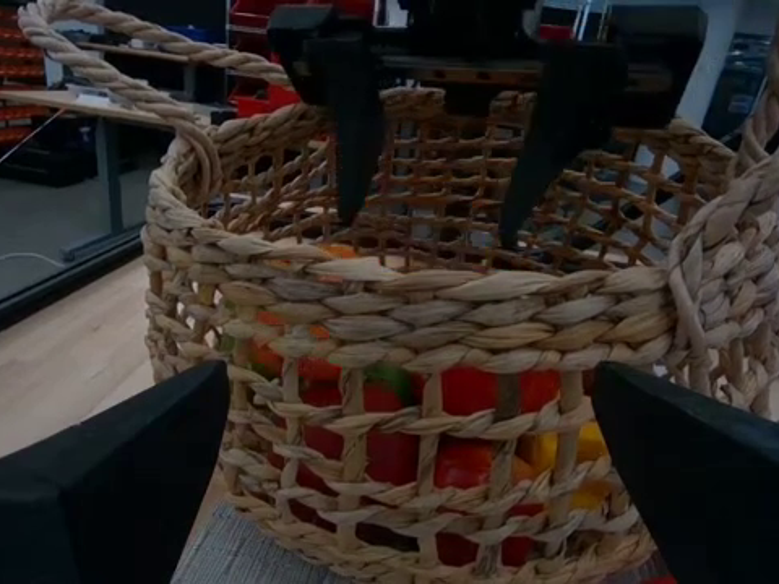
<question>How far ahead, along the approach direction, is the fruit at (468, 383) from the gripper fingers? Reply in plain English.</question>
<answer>Along the tool axis, the fruit at (468, 383) sits beyond the tool tip by 5.1 centimeters.</answer>
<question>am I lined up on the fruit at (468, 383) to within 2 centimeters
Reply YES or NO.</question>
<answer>NO</answer>
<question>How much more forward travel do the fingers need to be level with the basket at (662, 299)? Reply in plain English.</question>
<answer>Along the gripper's pointing direction, the basket at (662, 299) lies ahead of the fingertips by 4.5 centimeters.</answer>
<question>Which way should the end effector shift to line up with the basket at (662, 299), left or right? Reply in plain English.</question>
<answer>With respect to the fingers, the basket at (662, 299) is located on the right.</answer>
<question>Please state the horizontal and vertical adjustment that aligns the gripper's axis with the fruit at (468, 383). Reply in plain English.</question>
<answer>The sideways and vertical offset from the gripper's axis to the fruit at (468, 383) is 2.0 centimeters to the right and 2.7 centimeters down.</answer>
